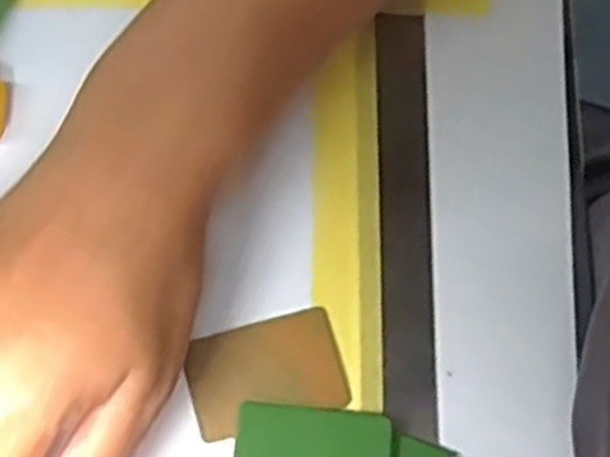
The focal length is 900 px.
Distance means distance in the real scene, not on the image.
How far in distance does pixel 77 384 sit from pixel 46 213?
5.2 cm

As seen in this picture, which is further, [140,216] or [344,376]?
[344,376]

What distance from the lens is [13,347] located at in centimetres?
25.0

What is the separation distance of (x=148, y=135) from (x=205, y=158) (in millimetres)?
18

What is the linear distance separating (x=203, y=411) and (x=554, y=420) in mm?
119

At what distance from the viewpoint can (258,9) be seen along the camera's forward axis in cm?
27.6

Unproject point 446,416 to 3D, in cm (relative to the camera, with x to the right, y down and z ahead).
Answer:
(4.8, 6.4, 31.3)

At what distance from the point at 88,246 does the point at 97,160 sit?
26 millimetres

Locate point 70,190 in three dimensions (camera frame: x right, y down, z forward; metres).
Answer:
(-0.070, -0.012, 0.267)

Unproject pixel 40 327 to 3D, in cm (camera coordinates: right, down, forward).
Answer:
(-7.6, 2.8, 25.3)

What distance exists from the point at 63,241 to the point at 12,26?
0.118 meters

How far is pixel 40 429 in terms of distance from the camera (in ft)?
0.817

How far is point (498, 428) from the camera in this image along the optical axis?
31.4 cm

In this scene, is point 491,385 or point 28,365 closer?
point 28,365

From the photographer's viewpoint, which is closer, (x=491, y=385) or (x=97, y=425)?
(x=97, y=425)

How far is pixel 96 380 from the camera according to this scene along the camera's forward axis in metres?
0.256

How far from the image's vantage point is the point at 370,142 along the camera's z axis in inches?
13.23

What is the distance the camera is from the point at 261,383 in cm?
30.8

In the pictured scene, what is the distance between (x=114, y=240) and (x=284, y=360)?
0.080m

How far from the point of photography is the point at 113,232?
10.42 inches

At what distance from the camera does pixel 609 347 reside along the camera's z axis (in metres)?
0.273
